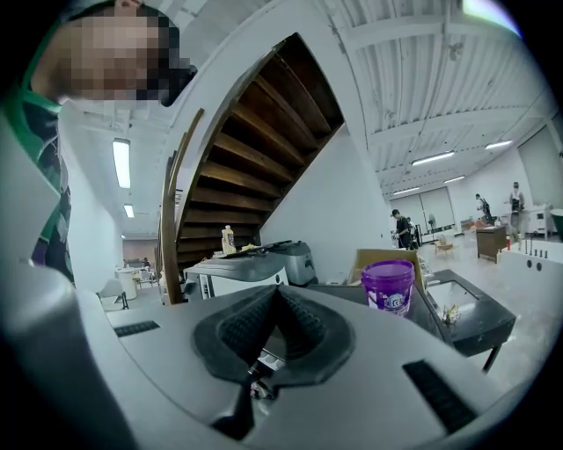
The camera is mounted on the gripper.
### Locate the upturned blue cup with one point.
I can't find the upturned blue cup in this picture.

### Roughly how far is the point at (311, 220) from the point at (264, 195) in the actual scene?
0.75m.

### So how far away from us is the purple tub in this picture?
0.30m.

